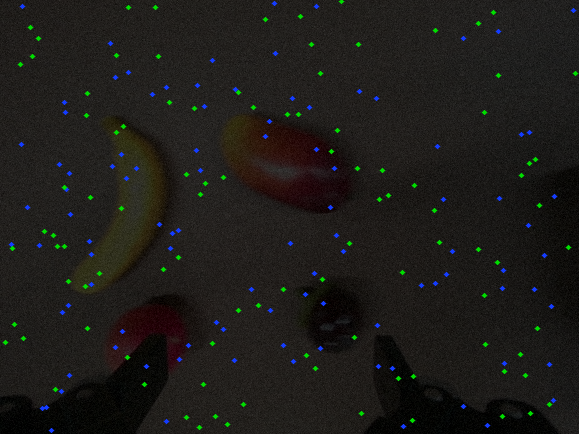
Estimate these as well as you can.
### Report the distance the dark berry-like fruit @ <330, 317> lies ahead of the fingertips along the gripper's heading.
about 151 mm

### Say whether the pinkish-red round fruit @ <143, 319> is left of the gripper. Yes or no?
yes

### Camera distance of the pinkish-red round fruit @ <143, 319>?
about 348 mm

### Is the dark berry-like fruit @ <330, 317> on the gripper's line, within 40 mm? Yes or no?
no

